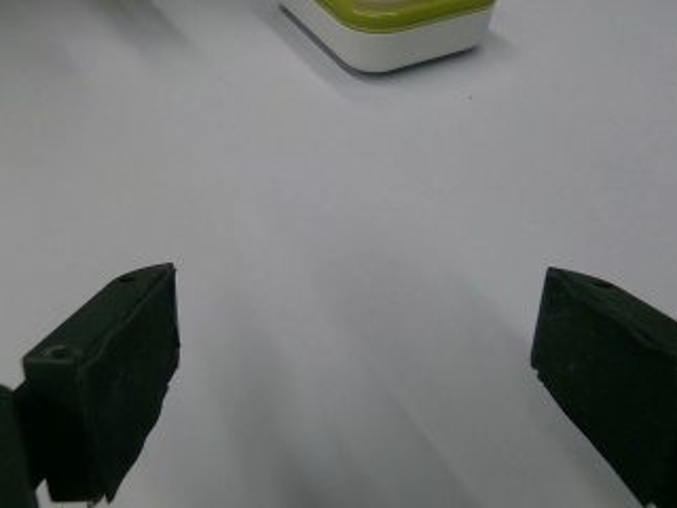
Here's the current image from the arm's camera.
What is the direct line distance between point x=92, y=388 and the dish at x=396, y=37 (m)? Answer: Around 0.227 m.
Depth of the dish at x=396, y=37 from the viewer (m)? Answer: That's 0.237 m.
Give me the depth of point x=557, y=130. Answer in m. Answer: Depth: 0.228 m.
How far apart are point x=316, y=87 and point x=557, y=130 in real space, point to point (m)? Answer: 0.124 m or so.
